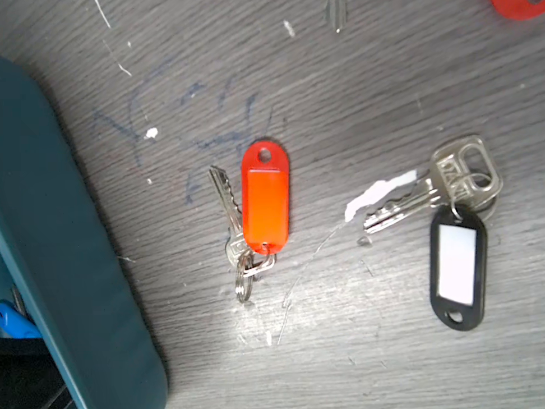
<question>the orange-tagged key located at 265,164 how wide
Give it in millimeters.</question>
<answer>22 mm</answer>
<question>Longest side of the black-tagged key located at 460,237 — how long? Give it in millimeters.</question>
<answer>49 mm</answer>
<question>What depth does the camera see the orange-tagged key located at 265,164 at? Give it in millimeters.</question>
<answer>170 mm</answer>
<question>How long is the orange-tagged key located at 265,164 in reality? Give it in millimeters.</question>
<answer>49 mm</answer>
